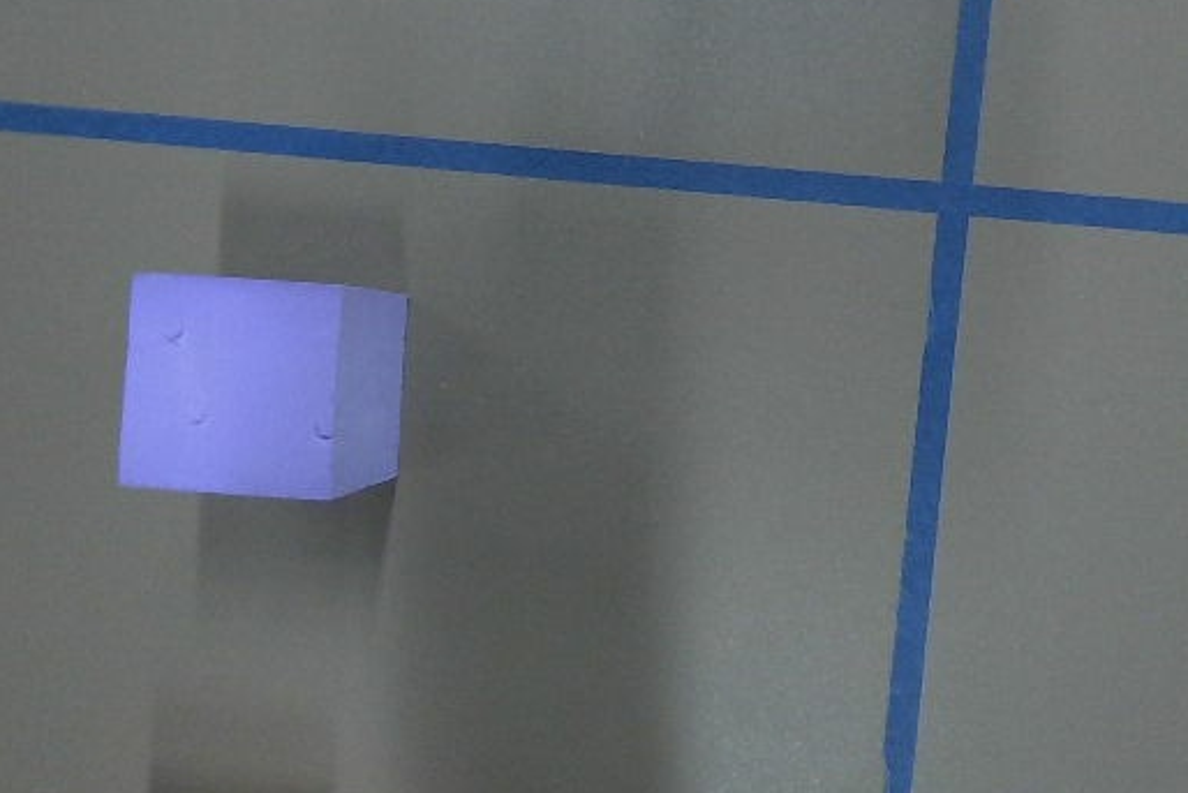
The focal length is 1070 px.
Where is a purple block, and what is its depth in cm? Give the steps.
Location: (260, 382)
Edge pixels: (124, 378), (401, 397)
Size in the image = sqrt((401 - 124)^2 + (397 - 378)^2) = 278 px
True size ≈ 8.2 cm
Distance = focal length * true size / size in the image = 1070 * 8.2 / 278 = 31.6 cm
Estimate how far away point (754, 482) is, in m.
0.347
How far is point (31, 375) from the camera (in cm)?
36.3
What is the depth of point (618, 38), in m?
0.352
